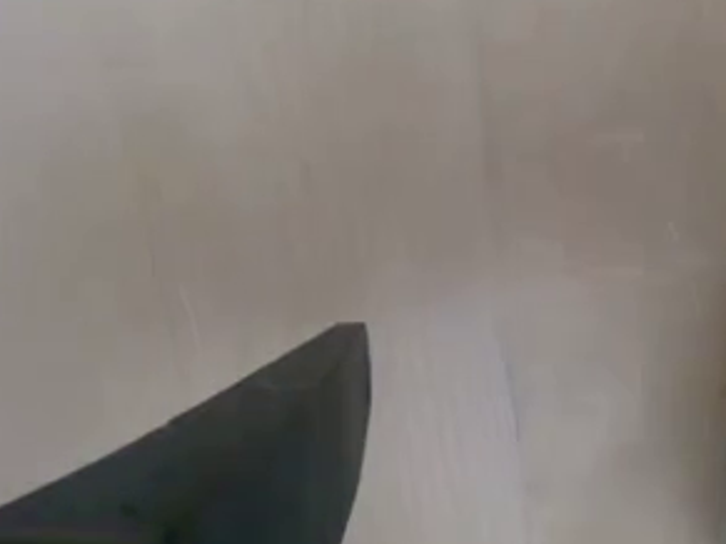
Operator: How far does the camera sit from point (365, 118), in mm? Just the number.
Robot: 116
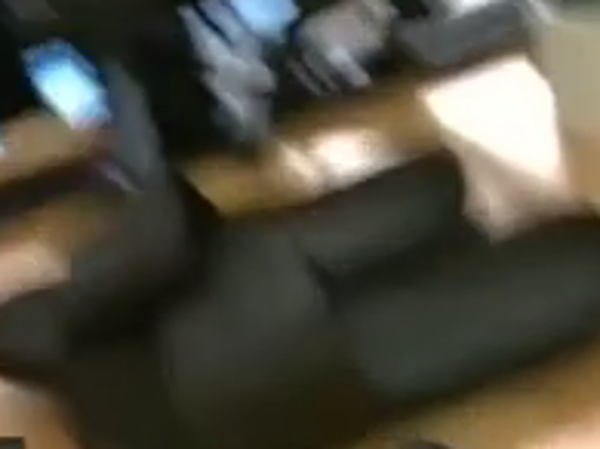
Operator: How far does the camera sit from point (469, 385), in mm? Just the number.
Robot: 428
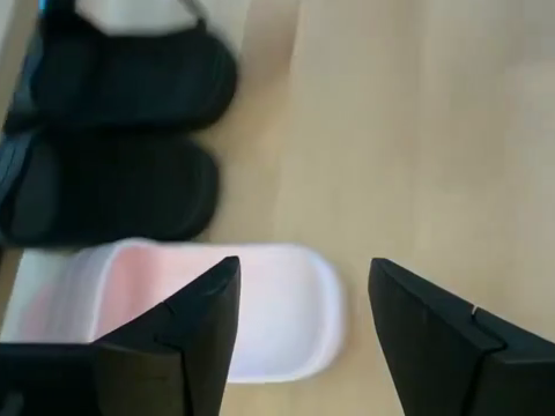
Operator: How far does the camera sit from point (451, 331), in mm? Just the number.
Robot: 65
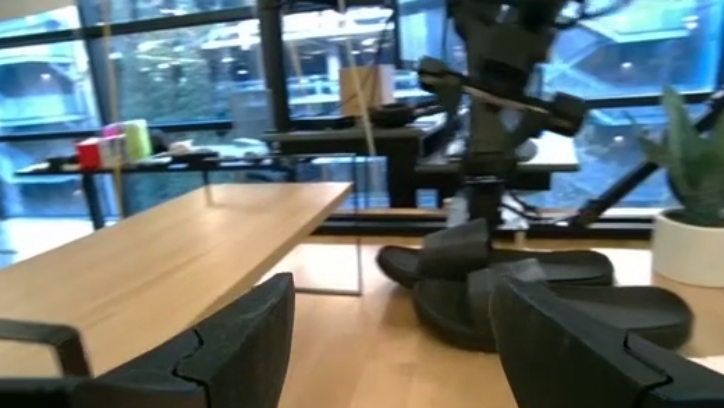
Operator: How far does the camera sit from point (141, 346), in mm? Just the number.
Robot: 210
